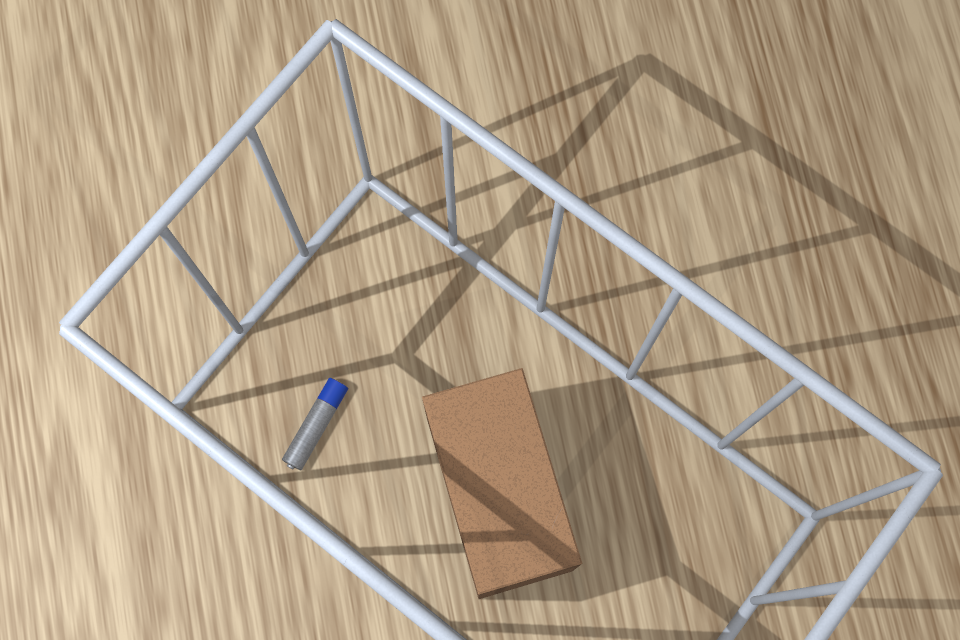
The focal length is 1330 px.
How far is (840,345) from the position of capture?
2.072 ft

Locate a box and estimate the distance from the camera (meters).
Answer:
[501,483], 0.553 meters

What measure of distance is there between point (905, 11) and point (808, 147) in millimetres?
90

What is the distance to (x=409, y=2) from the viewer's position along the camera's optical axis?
2.209 ft

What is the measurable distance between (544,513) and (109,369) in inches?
7.54

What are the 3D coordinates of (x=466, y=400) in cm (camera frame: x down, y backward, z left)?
(3.4, -56.1, 0.6)

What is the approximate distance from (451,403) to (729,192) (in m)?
0.188

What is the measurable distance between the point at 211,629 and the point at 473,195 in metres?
0.237

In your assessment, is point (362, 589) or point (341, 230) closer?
point (362, 589)

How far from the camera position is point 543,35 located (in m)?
0.669

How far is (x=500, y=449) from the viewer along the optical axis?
556 mm

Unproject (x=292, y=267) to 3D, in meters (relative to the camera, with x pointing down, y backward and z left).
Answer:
(-0.025, -0.633, 0.089)

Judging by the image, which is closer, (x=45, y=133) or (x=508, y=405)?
(x=508, y=405)

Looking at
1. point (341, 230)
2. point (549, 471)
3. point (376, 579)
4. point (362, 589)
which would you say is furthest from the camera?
point (341, 230)

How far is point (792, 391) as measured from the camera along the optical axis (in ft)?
1.551

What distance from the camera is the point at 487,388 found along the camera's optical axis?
562mm

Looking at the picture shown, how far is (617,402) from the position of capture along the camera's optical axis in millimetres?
625

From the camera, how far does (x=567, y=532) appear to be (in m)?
0.548
